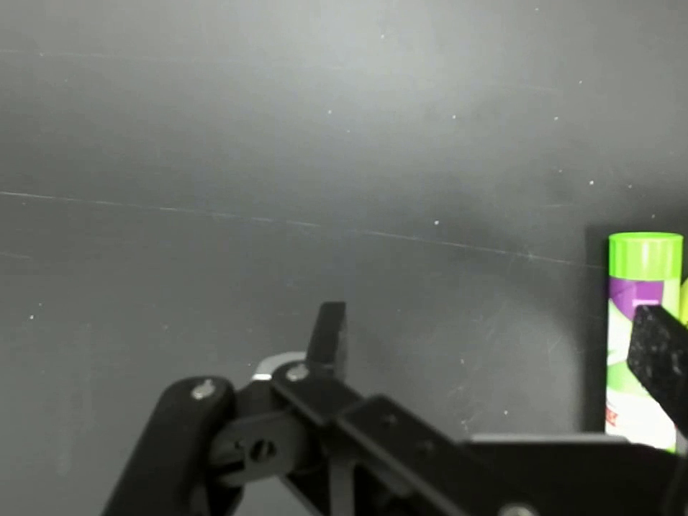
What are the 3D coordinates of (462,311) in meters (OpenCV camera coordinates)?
(0.051, 0.023, 0.224)

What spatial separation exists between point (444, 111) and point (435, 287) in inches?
2.90

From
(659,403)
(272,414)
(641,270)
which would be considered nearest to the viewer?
(272,414)

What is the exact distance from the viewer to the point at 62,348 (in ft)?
0.82

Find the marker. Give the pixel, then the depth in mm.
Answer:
(643, 287), 189 mm

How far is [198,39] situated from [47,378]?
165 millimetres

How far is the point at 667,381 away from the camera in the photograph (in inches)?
5.13

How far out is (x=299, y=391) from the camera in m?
0.11

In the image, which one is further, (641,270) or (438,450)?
(641,270)

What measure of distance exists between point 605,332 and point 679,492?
0.16 meters

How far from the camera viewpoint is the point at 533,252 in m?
0.22

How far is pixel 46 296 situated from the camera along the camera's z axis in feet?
0.81

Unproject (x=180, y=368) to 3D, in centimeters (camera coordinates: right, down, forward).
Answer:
(-7.2, 4.9, 24.3)

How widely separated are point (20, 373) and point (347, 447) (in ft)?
0.72

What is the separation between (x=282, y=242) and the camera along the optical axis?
230 millimetres

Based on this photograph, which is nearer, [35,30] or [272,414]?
[272,414]

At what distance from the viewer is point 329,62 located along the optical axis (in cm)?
21.8

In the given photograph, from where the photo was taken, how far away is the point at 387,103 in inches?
8.53
